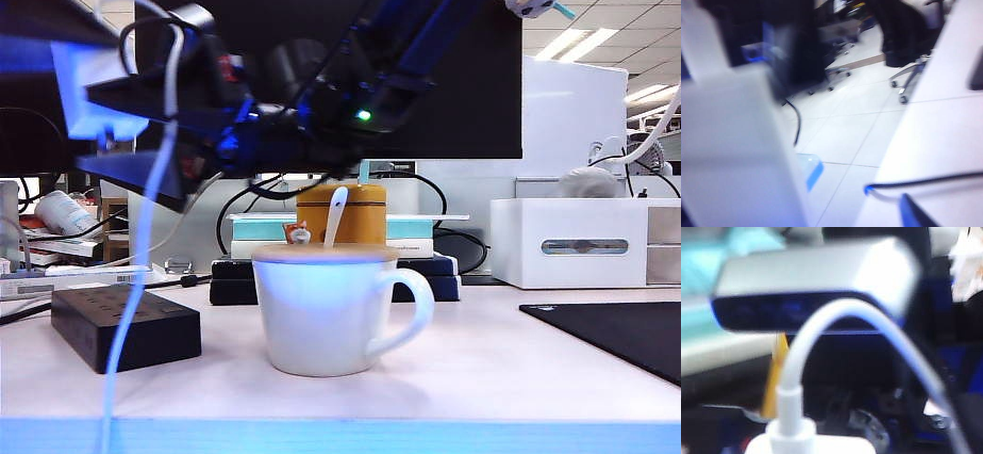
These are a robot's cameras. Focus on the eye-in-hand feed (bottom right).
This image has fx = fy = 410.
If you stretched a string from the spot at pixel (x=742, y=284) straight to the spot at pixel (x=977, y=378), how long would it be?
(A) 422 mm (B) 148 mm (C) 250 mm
B
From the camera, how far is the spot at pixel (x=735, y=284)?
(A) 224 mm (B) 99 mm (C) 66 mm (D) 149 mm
D
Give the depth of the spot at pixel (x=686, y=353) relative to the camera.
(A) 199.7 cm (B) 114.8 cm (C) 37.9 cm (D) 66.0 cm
C
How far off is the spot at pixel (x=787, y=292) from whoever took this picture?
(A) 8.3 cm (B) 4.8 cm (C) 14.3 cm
C
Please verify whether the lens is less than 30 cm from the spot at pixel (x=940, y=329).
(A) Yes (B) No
A
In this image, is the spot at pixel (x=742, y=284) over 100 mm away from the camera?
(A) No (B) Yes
B
